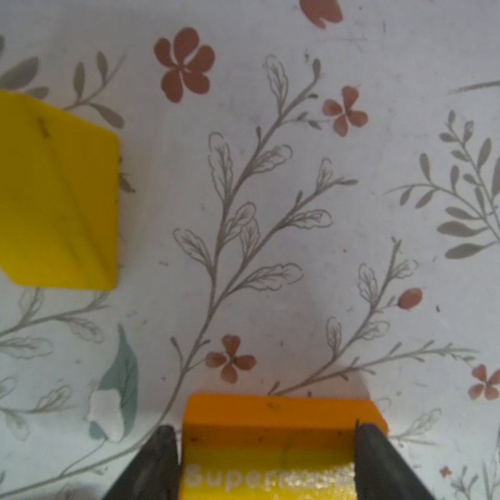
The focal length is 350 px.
[request] If a horizontal line sweeps down the photo from its top edge, which would it touch first, the yellow wedge at pixel 7,186 or the orange-yellow block at pixel 269,455?
[reply] The yellow wedge.
[request] Taking image rows numbered from the top, is the row of the yellow wedge at pixel 7,186 minus the row of the orange-yellow block at pixel 269,455 negative or positive?
[reply] Negative.
[request] If a box is put right beside the orange-yellow block at pixel 269,455 on its right-hand side in the picture, is it horizontally closer to the yellow wedge at pixel 7,186 than the orange-yellow block at pixel 269,455 is?
[reply] No.
[request] Suppose a gust pushed the orange-yellow block at pixel 269,455 leftward in the camera's view. Would that bring it nearer to the yellow wedge at pixel 7,186 side to side?
[reply] Yes.
